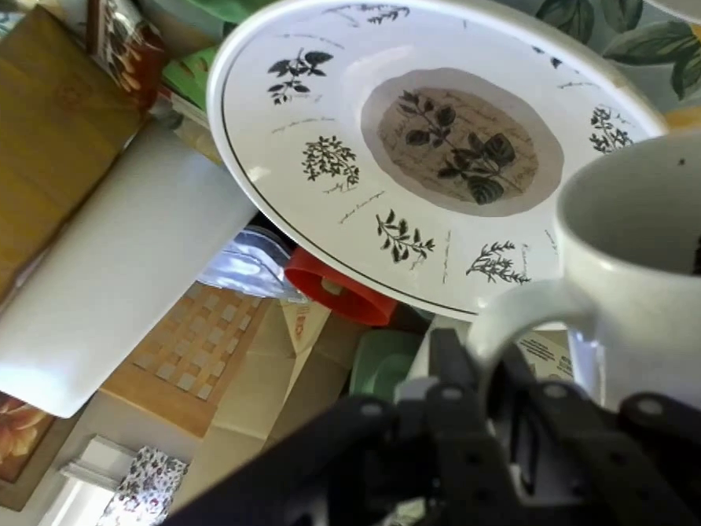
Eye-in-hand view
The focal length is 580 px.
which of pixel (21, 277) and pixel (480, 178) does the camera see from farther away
The farther one is pixel (21, 277).
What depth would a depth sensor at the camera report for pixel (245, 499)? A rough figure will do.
Around 3 inches.
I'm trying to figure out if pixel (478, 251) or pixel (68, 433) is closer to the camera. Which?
Pixel (478, 251) is closest.
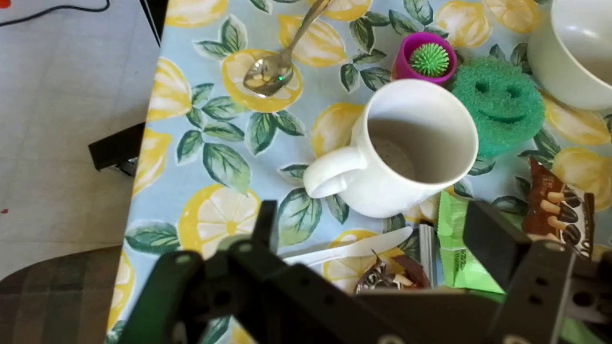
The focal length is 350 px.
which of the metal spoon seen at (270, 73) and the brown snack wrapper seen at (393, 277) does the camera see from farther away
The farther one is the metal spoon.
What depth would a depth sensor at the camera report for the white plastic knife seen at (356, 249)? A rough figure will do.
Around 12 inches.
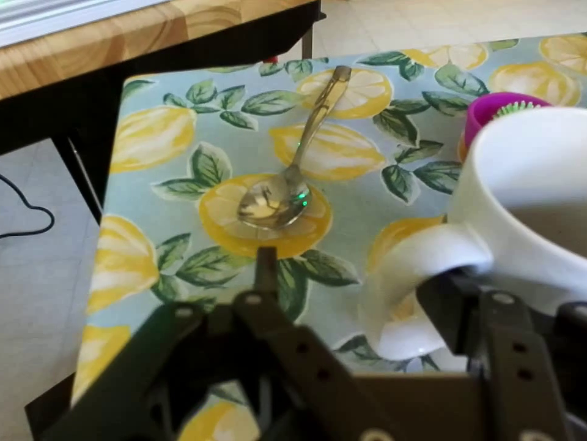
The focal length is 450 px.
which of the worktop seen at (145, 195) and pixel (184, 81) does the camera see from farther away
The farther one is pixel (184, 81).
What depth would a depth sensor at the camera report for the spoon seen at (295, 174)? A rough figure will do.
Around 11 inches.
